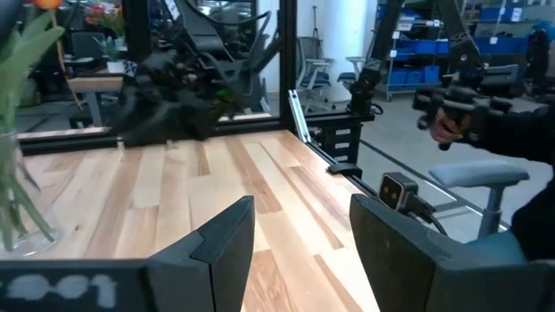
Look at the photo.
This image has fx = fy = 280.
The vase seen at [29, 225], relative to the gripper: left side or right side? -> For alignment with the vase seen at [29, 225], the direction of travel is left.
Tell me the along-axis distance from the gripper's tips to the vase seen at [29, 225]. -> Looking down the gripper's axis, the fingertips are behind the vase seen at [29, 225] by 0.19 metres.
